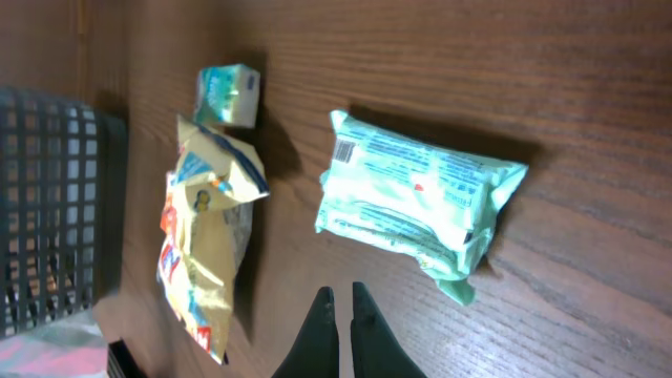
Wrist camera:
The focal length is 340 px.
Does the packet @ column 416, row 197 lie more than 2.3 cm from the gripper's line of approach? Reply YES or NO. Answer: YES.
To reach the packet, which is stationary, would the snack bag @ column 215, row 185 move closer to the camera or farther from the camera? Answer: Closer.
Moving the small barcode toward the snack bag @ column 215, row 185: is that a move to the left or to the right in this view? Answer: Left.
